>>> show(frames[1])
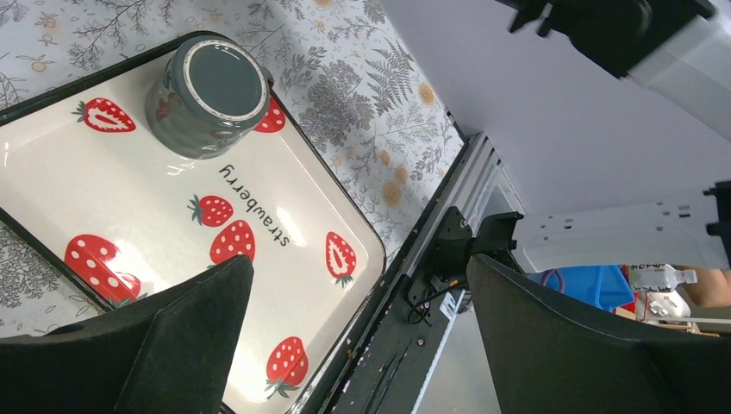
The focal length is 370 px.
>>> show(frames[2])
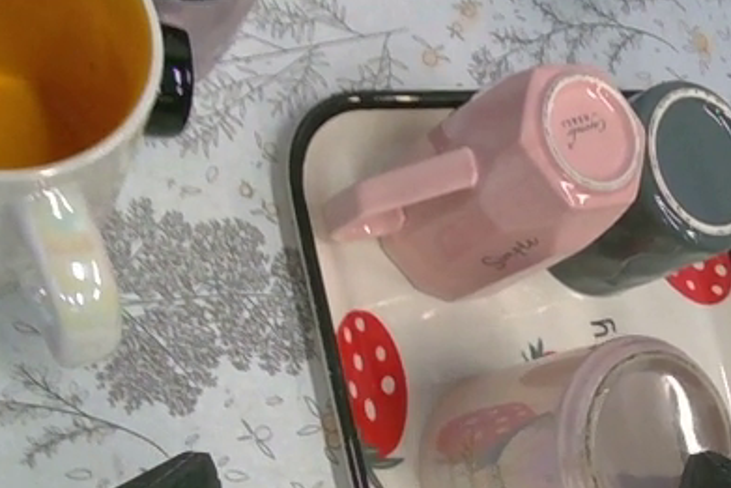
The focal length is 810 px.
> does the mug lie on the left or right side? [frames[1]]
Left
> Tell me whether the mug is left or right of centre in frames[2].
Right
